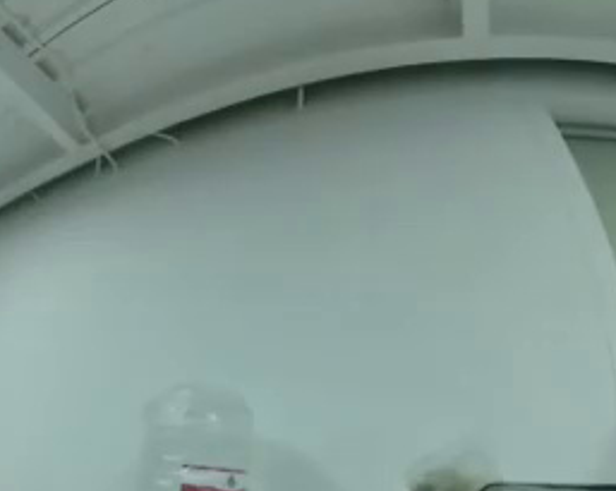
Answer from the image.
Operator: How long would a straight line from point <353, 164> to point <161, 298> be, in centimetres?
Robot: 86.7 cm.
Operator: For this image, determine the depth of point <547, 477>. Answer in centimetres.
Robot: 67.0 cm.
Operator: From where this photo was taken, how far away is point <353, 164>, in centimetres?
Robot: 143.0 cm.
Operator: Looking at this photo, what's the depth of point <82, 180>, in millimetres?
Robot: 2024 mm.
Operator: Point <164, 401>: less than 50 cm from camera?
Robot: No.
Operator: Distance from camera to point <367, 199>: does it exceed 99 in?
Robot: No.
